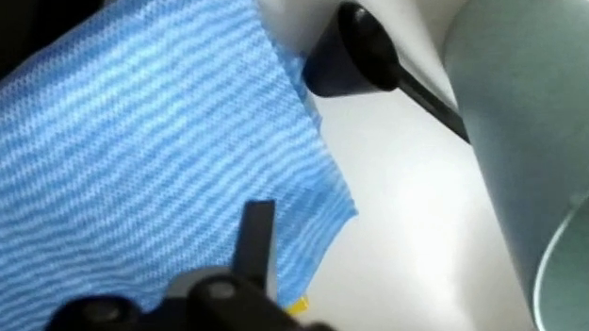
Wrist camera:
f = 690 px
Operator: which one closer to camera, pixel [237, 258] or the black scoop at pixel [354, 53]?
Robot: pixel [237, 258]
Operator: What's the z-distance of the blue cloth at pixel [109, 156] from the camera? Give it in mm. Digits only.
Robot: 228
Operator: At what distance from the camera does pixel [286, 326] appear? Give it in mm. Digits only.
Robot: 106
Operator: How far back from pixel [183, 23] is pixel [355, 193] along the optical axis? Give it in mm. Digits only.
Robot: 97
